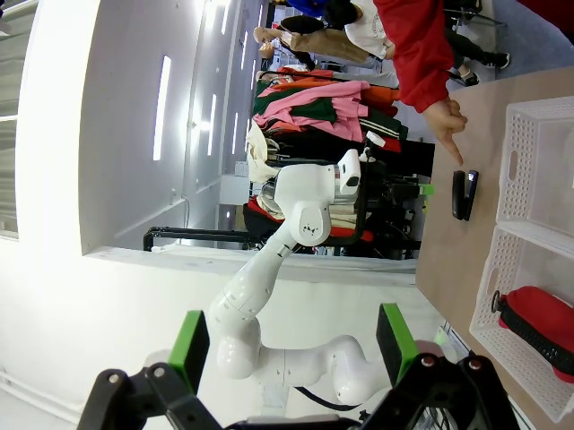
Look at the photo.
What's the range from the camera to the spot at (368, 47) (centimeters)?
191.0 cm.

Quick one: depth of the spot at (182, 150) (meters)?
3.323 m.

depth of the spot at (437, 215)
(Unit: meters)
0.854 m.

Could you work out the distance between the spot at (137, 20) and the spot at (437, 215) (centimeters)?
229.4 cm.

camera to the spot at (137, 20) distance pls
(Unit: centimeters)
184.2 cm.

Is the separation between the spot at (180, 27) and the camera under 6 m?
Yes.

